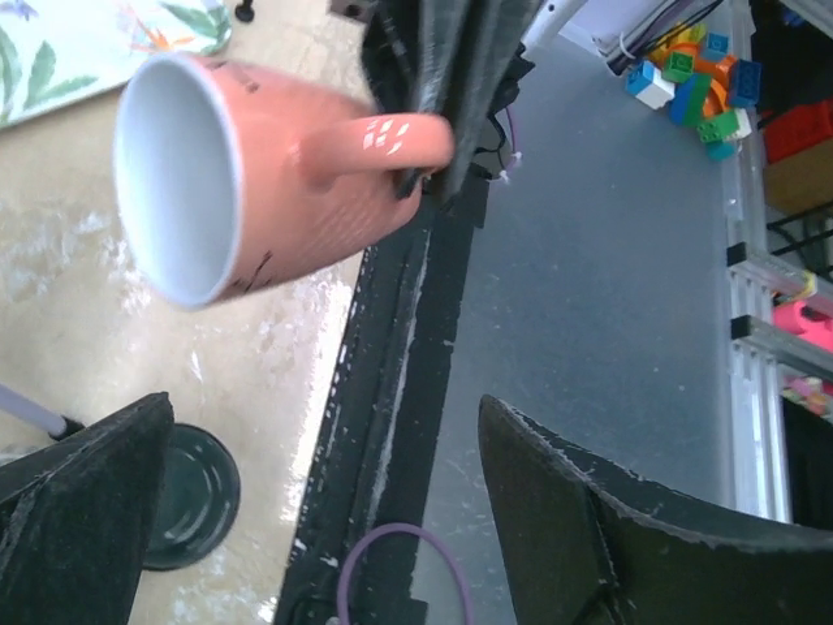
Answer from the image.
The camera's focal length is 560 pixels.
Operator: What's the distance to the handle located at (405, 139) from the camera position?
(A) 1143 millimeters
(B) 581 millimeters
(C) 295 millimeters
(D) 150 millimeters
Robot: (D)
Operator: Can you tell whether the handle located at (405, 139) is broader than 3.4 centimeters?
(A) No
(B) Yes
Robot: (A)
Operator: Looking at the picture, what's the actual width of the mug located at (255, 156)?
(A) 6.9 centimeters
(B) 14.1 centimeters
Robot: (A)
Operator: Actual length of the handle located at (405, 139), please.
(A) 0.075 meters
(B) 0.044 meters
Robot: (B)
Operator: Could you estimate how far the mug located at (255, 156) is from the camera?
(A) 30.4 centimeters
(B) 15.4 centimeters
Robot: (B)
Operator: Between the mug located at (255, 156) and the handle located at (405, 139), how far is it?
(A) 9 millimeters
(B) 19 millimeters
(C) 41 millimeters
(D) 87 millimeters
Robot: (C)
